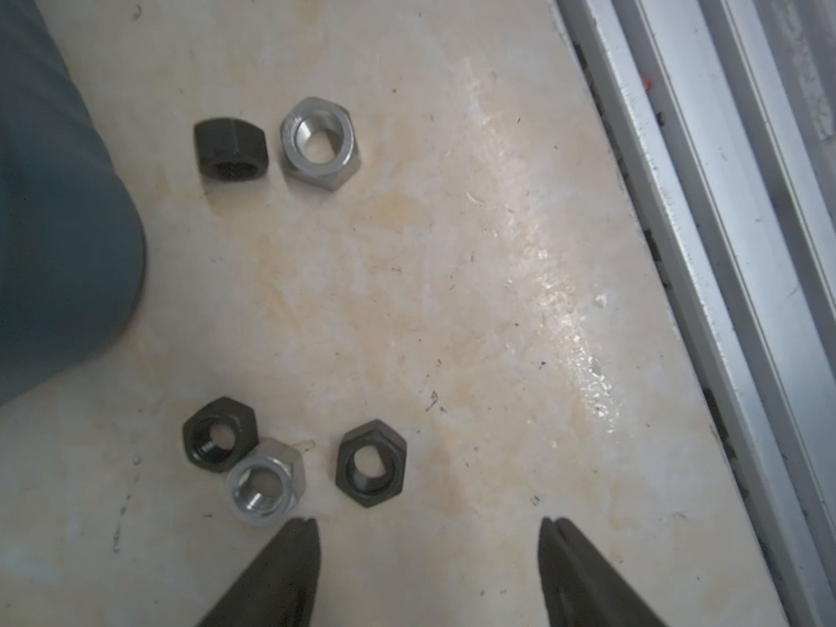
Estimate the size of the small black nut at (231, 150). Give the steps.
True size ~ 2.1 cm
Edges: (227, 118), (235, 180)
Size in the image = sqrt((235 - 227)**2 + (180 - 118)**2) = 63 px
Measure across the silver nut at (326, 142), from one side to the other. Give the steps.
True size ~ 2.4 cm
Edges: (284, 152), (355, 136)
Size in the image = sqrt((355 - 284)**2 + (152 - 136)**2) = 73 px
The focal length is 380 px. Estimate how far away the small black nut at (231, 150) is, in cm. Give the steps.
Distance from the camera = focal length * true size / size in the image = 380 * 2.1 / 63 = 12.7 cm
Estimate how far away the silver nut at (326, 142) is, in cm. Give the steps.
Distance from the camera = focal length * true size / size in the image = 380 * 2.4 / 73 = 12.5 cm
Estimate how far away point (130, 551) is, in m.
0.135
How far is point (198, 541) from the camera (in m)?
0.137
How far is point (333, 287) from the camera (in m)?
0.137
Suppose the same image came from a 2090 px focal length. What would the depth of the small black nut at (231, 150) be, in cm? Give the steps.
Distance from the camera = focal length * true size / size in the image = 2090 * 2.1 / 63 = 69.7 cm
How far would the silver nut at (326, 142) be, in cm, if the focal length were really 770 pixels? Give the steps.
Distance from the camera = focal length * true size / size in the image = 770 * 2.4 / 73 = 25.3 cm
